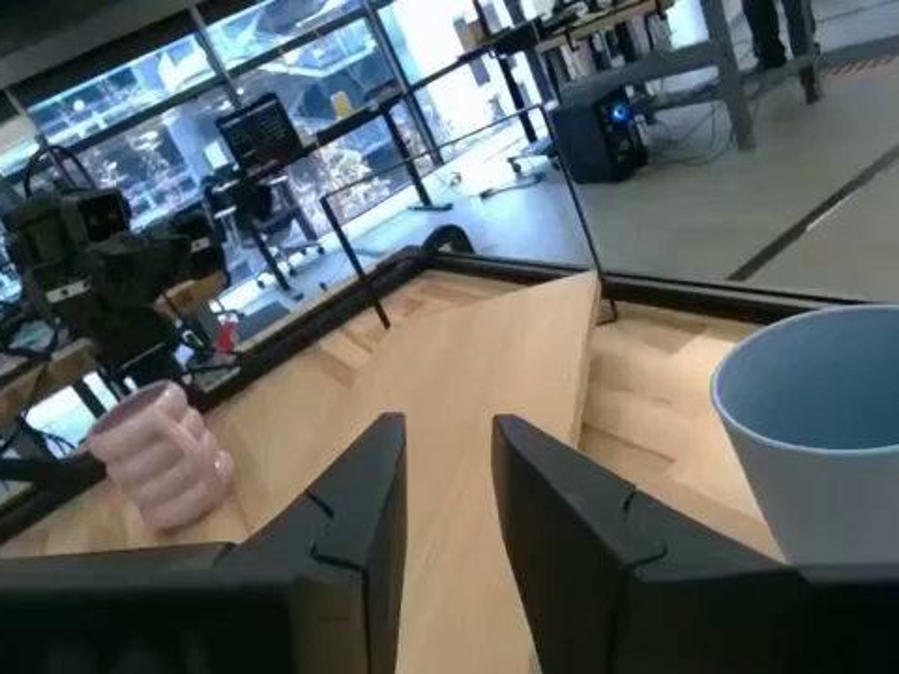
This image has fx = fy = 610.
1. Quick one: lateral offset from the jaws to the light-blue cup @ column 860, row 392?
158 mm right
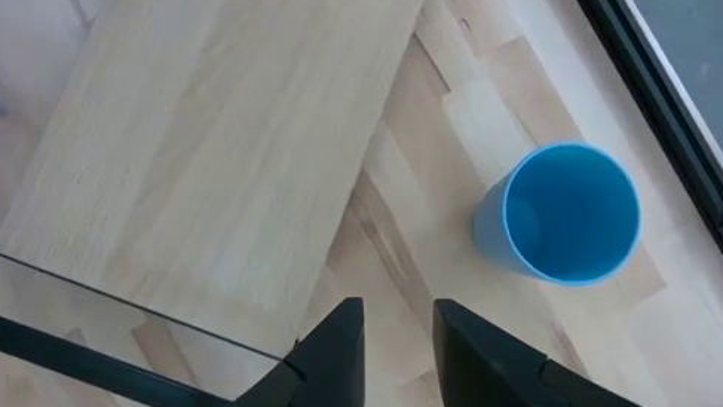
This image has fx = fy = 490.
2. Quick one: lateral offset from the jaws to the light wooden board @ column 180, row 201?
128 mm left
